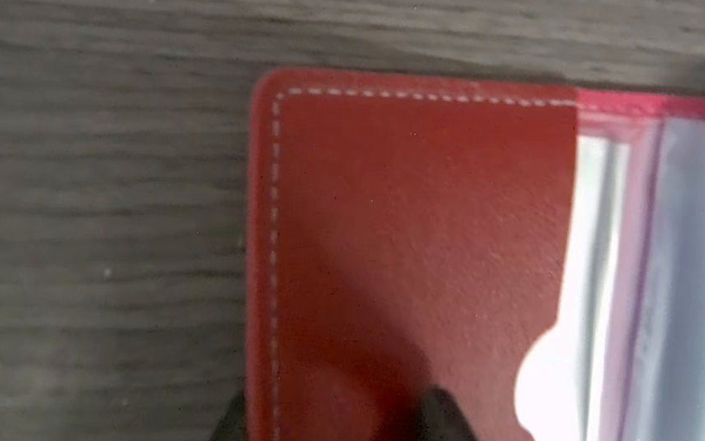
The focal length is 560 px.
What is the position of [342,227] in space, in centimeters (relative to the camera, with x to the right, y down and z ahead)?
(-0.2, 0.0, 8.4)

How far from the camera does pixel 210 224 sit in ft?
0.30

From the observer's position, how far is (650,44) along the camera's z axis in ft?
0.33

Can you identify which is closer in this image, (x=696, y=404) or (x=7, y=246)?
(x=7, y=246)

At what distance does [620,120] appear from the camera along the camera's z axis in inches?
3.88

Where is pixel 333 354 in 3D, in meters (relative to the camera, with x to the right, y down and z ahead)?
(-0.003, 0.018, 0.088)

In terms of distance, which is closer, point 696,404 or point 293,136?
point 293,136

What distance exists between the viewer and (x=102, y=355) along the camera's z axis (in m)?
0.09

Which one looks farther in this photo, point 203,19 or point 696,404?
point 696,404

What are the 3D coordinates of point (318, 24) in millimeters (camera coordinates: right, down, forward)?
(-5, -29, 85)

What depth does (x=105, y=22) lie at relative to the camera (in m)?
0.08

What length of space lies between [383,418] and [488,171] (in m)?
0.04

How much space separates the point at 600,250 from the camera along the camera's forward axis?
0.10 metres

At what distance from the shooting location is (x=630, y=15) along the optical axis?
9.7 centimetres

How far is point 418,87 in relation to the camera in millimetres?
86

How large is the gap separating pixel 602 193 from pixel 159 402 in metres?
0.08

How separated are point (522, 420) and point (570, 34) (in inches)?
2.45

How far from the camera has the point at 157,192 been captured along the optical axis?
8.7 centimetres

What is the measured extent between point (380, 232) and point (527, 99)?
0.108 feet

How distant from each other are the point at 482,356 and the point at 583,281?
22 millimetres
